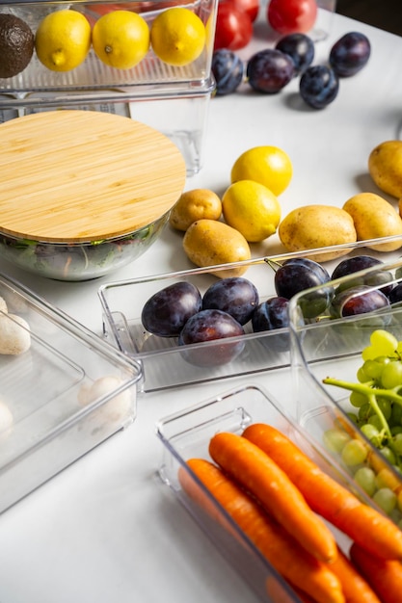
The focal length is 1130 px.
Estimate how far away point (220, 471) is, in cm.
91.6
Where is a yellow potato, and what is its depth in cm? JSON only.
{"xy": [317, 230], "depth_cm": 114.1}
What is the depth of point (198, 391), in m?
1.027
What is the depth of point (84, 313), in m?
1.102
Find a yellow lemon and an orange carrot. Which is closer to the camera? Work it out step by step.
Yellow lemon: pixel (251, 210), depth: about 115.9 cm
Orange carrot: pixel (273, 492), depth: about 87.7 cm
Compare the depths: 87.7 < 115.9
Closer: orange carrot
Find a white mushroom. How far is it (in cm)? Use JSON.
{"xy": [104, 389], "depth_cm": 96.2}
